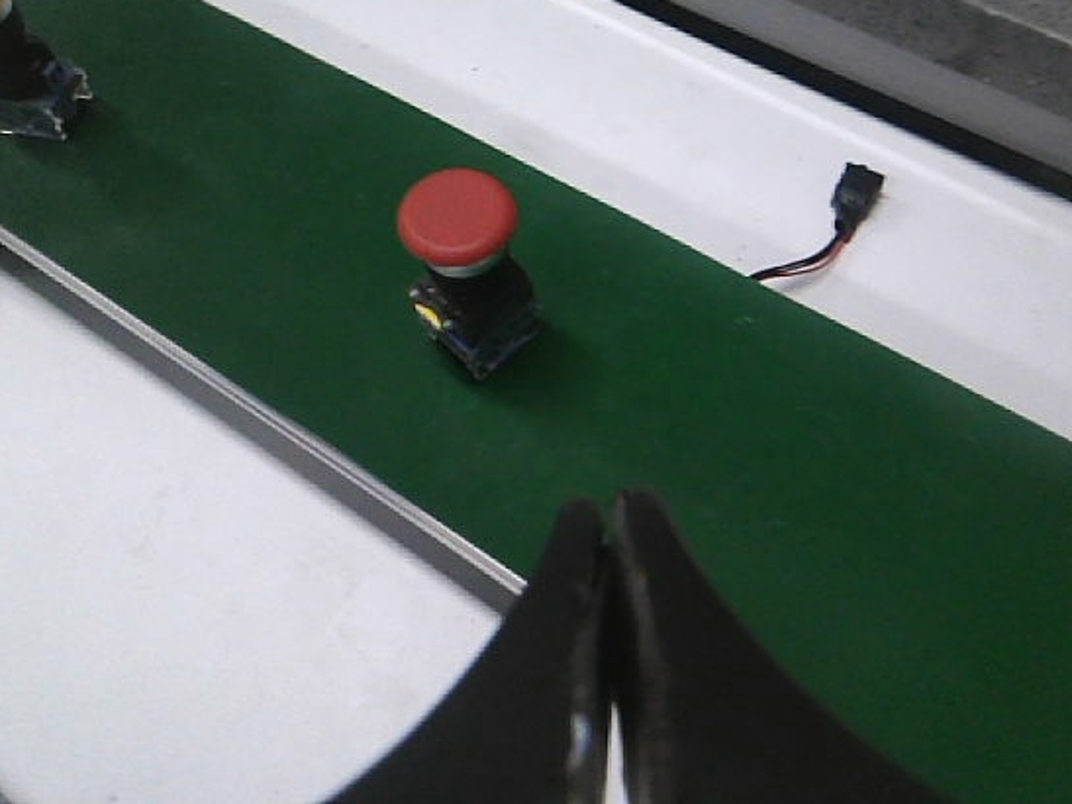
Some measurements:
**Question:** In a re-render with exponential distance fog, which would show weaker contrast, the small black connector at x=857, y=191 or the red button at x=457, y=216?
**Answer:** the small black connector

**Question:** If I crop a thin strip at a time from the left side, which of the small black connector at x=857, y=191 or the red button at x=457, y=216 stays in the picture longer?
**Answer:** the small black connector

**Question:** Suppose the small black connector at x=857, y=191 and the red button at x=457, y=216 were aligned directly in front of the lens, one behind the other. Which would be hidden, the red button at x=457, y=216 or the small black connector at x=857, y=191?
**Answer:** the small black connector

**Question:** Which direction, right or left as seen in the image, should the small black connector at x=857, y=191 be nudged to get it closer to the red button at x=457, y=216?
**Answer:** left

